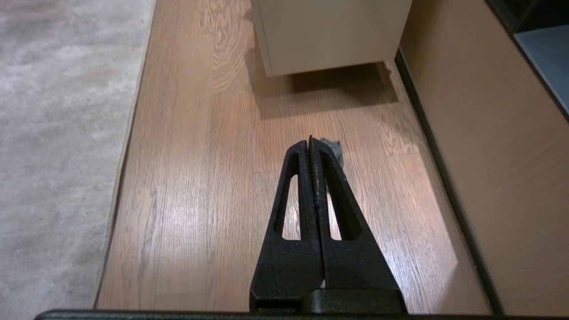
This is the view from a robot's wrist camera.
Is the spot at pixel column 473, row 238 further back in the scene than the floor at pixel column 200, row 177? no
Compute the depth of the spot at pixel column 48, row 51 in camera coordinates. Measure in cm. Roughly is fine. approx. 116 centimeters
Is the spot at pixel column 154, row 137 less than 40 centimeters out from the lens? no
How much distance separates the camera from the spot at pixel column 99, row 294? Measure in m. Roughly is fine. approx. 0.70 meters
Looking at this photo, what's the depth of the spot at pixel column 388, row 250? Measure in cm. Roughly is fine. approx. 68 centimeters
